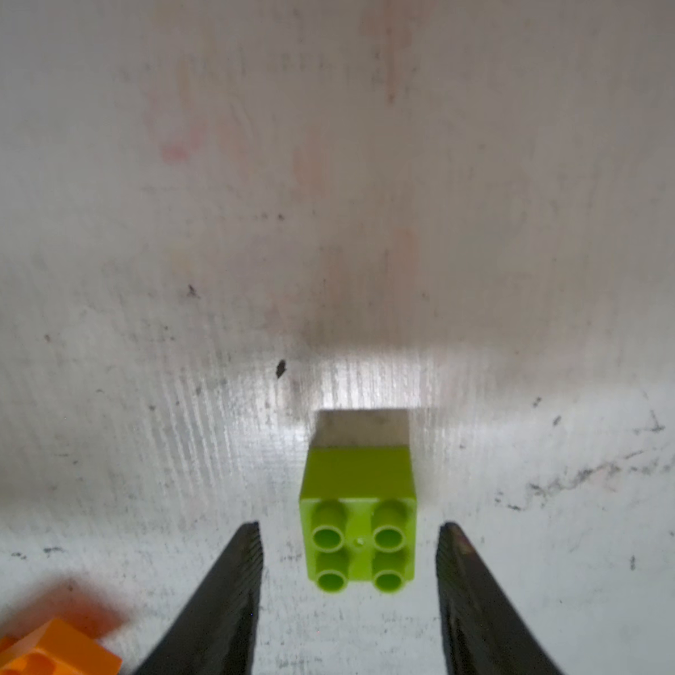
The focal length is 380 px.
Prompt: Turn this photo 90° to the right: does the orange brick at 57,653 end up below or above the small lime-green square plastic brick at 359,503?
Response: above

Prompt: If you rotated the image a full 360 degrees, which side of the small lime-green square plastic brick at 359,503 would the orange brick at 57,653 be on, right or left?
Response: left

